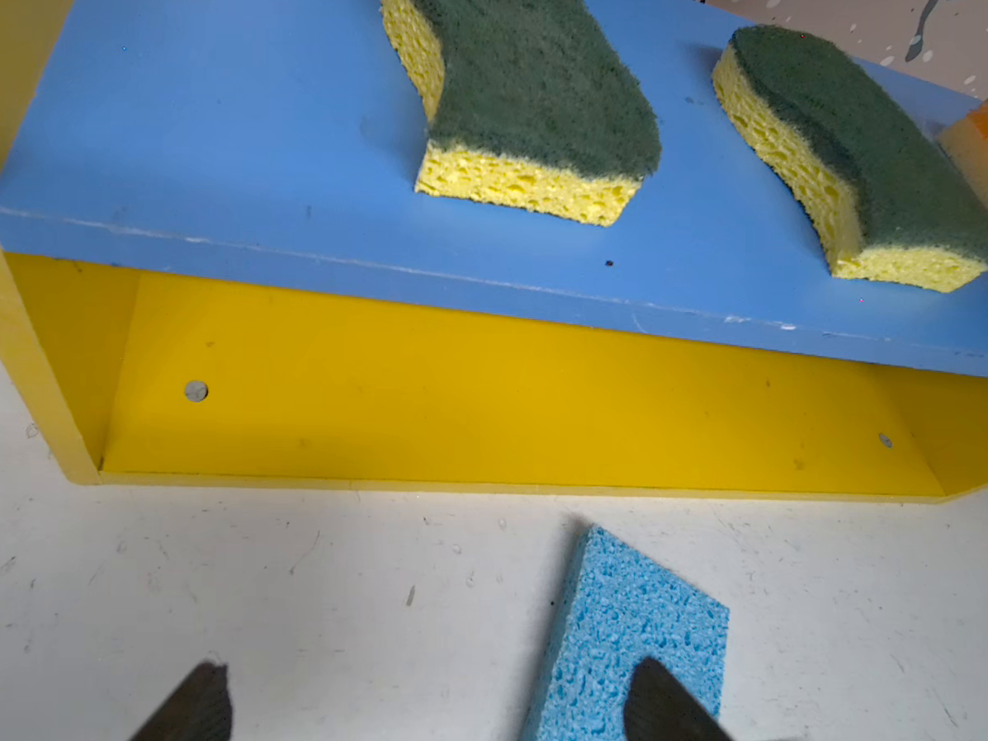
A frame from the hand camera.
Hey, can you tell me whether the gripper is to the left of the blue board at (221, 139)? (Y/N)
N
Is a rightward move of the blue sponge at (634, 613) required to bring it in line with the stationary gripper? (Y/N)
N
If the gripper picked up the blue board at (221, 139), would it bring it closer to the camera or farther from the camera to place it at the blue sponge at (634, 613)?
Farther
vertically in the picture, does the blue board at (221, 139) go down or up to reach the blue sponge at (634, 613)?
Down
